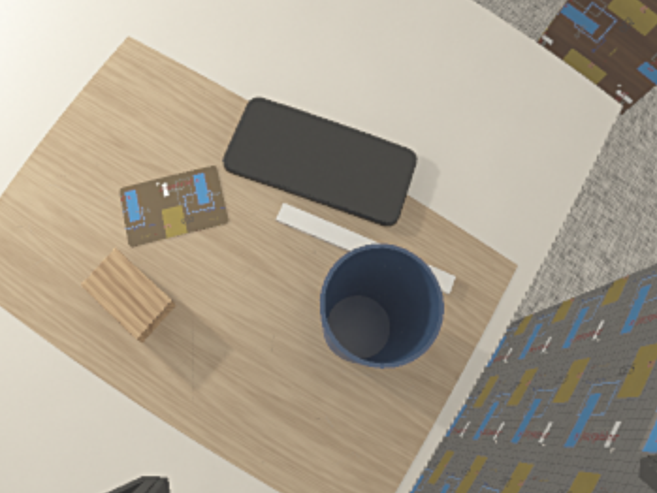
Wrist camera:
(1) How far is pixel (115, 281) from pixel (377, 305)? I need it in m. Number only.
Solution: 0.209
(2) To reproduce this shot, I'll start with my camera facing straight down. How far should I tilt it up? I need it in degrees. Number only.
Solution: 17
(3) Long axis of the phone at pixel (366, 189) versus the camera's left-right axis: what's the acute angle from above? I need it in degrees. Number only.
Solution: 18
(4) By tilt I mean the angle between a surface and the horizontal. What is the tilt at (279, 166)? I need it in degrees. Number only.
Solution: 0
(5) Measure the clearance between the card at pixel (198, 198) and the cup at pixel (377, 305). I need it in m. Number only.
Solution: 0.108
